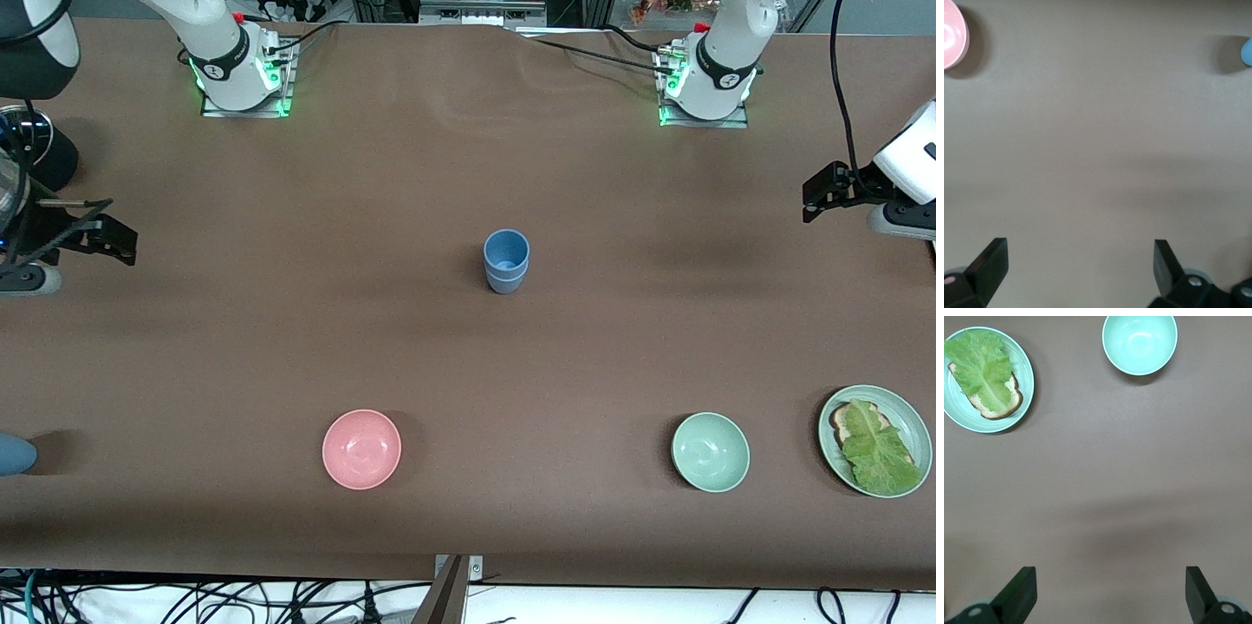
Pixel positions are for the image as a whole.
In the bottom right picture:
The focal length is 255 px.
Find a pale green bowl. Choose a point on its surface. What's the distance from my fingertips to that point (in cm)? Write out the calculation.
Where the fingertips would meet: at (1111, 572), depth ≈ 16.4 cm
Pale green bowl: at (1138, 343), depth ≈ 49.0 cm
Forward = object depth - fingertip depth = 49.0 - 16.4 = 32.6 cm
Right of the fingertips ≈ 3.2 cm
Down from the fingertips ≈ -32.0 cm
Distance = √(forward² + right² + down²) = √(32.6² + 3.2² + (-32.0)²) = 45.8 cm
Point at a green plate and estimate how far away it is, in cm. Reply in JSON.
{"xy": [955, 414], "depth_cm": 50.2}
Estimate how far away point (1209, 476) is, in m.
0.531
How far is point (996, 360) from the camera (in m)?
0.475
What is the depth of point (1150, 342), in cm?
48.9
